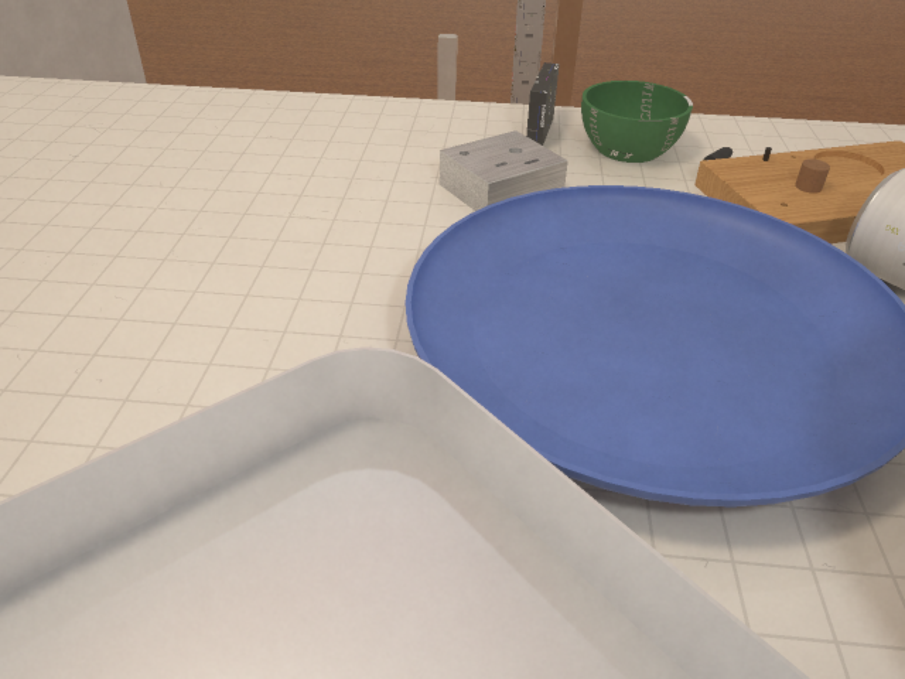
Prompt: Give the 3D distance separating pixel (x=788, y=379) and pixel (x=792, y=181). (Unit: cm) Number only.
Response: 21.1

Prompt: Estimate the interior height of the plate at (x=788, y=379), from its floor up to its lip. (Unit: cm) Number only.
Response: 2.3

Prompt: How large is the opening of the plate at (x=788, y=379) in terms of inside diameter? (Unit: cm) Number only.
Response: 26.3

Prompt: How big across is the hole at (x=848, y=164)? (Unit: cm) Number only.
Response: 4.9

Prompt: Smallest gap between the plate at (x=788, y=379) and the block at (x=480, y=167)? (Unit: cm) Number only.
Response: 2.6

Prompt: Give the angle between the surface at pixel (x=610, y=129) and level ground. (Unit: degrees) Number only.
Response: 81

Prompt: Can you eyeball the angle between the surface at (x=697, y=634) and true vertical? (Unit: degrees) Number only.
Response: 0

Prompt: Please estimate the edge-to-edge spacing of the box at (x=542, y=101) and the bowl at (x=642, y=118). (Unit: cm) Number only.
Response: 2.6

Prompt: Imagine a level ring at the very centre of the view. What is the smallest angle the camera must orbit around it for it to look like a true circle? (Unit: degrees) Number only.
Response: 51

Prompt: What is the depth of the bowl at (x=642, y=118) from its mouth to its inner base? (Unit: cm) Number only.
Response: 3.3

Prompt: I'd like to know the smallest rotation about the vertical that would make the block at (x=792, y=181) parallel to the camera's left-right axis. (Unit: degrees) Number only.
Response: 15

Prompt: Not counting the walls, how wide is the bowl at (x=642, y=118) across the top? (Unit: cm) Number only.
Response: 8.1

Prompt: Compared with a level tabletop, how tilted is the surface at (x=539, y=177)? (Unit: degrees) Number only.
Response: 89

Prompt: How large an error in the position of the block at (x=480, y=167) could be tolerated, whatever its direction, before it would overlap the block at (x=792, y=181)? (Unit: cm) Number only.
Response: 10.5

